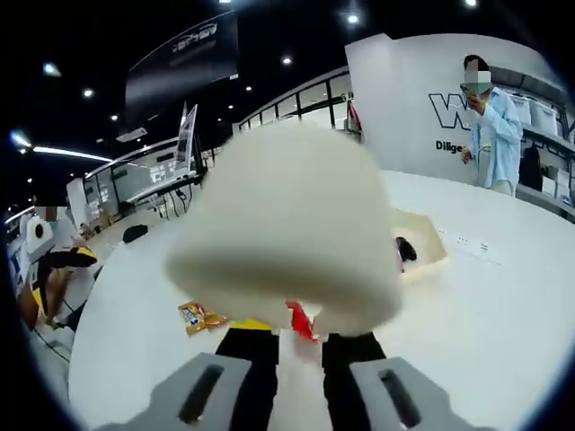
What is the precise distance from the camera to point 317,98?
321.7 centimetres

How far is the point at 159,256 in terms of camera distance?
0.294m

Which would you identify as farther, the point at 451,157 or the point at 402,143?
the point at 402,143

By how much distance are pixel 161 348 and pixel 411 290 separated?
256 mm

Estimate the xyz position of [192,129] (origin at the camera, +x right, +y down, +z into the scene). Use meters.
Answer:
(-0.346, -0.317, 0.491)

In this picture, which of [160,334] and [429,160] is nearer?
[160,334]

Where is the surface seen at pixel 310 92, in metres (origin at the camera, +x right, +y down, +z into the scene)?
(0.259, -2.844, 3.268)

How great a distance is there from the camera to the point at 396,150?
208.3 cm

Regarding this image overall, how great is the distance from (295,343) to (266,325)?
7.0cm

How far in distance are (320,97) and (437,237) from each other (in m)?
3.980

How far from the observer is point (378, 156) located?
222.5 centimetres

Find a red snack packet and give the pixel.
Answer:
(300, 321)

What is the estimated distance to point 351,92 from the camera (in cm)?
265.6

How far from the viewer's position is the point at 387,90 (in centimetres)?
174.4

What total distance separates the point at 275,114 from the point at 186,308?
5104mm

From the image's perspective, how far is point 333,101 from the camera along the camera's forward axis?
2.991m

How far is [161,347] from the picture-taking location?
11.8cm

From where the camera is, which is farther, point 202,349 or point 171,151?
point 171,151
